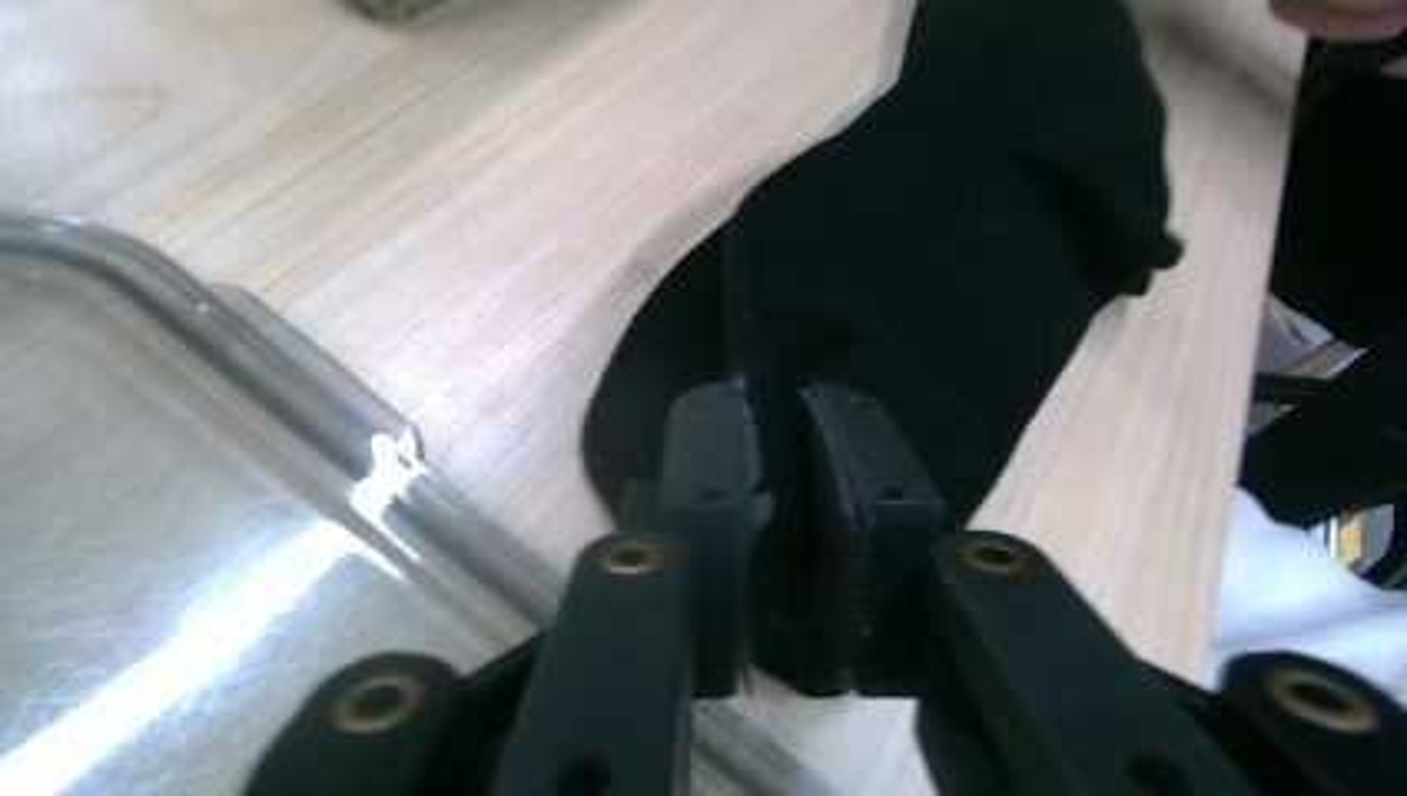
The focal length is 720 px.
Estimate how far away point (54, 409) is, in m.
0.104
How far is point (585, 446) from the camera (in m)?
0.125
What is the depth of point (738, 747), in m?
0.116
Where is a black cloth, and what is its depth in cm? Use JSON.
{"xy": [907, 273], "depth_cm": 17.0}
